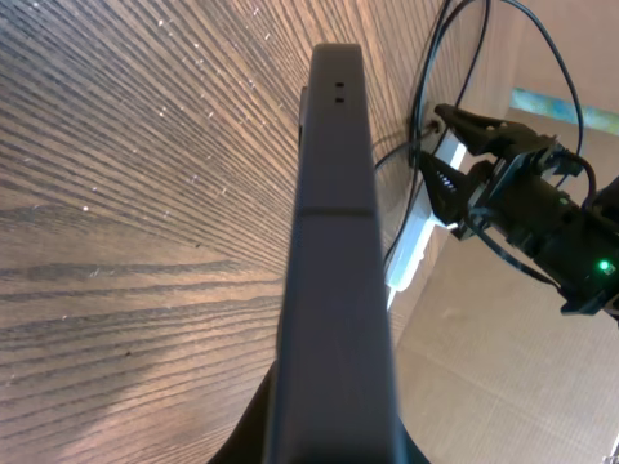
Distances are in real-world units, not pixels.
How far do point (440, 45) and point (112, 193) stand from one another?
0.334 metres

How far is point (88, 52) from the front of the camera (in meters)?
0.117

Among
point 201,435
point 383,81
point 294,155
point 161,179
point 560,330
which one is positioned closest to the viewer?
point 201,435

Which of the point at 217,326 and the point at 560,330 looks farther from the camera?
the point at 560,330

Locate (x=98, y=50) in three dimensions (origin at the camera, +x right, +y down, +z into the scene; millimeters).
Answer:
(-61, -52, 120)

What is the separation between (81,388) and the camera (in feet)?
0.547

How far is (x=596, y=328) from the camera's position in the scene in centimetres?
81.9

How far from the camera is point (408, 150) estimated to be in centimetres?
41.2

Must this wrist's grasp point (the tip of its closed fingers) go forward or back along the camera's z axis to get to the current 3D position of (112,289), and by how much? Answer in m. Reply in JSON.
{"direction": "forward", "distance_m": 0.065}

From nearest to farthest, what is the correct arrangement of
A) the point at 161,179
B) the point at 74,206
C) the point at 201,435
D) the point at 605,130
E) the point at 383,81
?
the point at 201,435 → the point at 74,206 → the point at 161,179 → the point at 383,81 → the point at 605,130

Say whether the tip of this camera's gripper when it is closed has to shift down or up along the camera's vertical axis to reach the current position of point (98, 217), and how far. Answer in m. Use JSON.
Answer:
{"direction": "up", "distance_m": 0.039}

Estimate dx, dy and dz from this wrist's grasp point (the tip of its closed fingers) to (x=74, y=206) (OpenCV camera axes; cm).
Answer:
(-7.3, -4.2, 3.7)

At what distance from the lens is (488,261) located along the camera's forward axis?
92.0cm

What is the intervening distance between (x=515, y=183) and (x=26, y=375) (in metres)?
0.354

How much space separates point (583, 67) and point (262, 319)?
0.789 m

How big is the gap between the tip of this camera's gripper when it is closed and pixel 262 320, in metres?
0.195

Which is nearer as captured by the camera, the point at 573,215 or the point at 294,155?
the point at 294,155

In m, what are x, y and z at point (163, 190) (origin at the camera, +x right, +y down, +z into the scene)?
(-0.057, -0.016, 0.162)

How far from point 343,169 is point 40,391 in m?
0.143

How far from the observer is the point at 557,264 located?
328 millimetres

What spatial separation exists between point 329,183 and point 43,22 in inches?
3.48

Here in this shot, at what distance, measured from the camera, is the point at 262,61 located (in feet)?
0.593

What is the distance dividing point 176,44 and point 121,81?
0.024m

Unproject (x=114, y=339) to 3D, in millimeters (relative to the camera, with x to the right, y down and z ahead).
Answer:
(-81, 44, 171)

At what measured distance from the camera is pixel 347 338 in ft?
0.190

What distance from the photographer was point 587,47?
704mm

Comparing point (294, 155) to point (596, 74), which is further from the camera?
point (596, 74)
